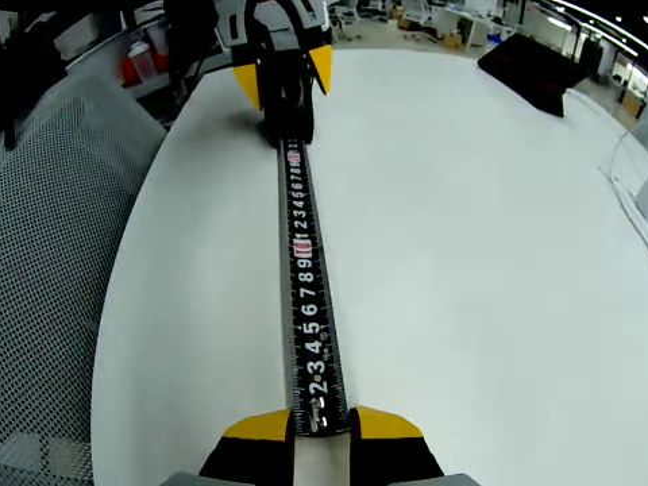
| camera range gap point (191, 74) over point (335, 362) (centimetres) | 78.5 |
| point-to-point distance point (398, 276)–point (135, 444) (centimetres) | 18.9 |
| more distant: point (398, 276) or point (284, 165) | point (284, 165) |
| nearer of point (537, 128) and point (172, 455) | point (172, 455) |
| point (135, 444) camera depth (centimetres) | 10.5 |
